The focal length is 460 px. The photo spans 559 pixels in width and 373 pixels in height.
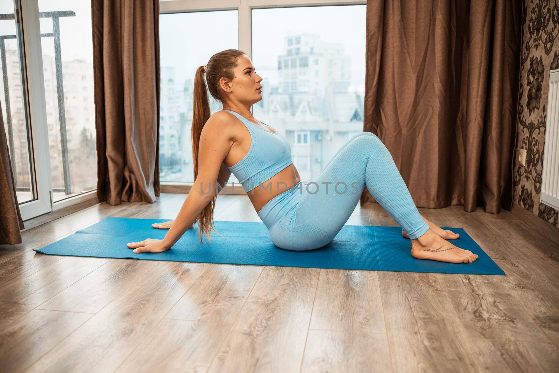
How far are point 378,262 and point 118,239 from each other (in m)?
1.29

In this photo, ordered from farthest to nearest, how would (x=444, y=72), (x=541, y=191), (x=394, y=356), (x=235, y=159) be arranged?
(x=444, y=72) > (x=541, y=191) > (x=235, y=159) > (x=394, y=356)

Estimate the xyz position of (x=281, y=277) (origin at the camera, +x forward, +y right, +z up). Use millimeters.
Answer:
(1777, 6, -351)

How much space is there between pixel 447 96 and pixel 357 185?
5.16 ft

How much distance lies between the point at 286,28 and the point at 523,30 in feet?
5.38

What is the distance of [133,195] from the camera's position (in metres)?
3.35

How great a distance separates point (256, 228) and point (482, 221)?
4.41 ft

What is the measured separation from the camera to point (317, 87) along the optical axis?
3.56 metres

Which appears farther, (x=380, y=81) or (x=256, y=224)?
(x=380, y=81)

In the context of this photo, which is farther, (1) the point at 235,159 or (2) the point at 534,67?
(2) the point at 534,67

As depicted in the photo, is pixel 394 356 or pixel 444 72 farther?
pixel 444 72

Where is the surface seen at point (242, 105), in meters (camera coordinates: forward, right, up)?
(2.03, -0.16, 0.36)

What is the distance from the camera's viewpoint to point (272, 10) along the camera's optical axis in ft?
11.6

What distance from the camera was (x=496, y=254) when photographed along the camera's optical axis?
206 centimetres

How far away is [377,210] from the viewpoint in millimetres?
3014

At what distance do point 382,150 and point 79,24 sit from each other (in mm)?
2475

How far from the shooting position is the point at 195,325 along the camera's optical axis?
137 centimetres

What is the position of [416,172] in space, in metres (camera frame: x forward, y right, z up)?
(3.12, 0.93, 0.10)

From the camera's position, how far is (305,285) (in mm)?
1688

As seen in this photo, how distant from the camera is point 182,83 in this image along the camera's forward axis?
3.75m

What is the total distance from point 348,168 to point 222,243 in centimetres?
78

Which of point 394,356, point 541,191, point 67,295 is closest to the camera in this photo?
point 394,356

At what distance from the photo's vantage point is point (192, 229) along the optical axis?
2.50m
